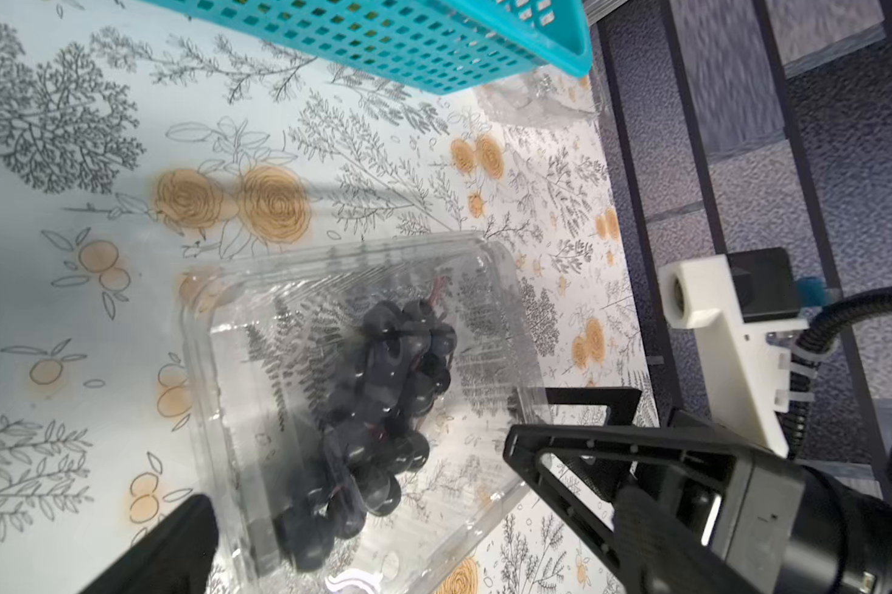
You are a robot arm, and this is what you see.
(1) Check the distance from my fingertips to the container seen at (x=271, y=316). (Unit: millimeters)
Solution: 131 millimeters from the fingertips.
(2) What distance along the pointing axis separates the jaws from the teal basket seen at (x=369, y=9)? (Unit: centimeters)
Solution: The teal basket seen at (x=369, y=9) is 17 centimeters ahead.
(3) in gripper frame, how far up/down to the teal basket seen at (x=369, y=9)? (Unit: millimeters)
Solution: In the gripper frame, the vertical correction needed to align with the teal basket seen at (x=369, y=9) is 106 millimeters up.
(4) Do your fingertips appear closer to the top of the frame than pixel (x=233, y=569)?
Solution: Yes.
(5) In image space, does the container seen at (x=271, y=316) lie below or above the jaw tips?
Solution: In the picture, the container seen at (x=271, y=316) is above the jaw tips.
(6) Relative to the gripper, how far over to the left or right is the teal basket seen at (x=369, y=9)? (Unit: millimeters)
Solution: Should be 19 millimeters left.
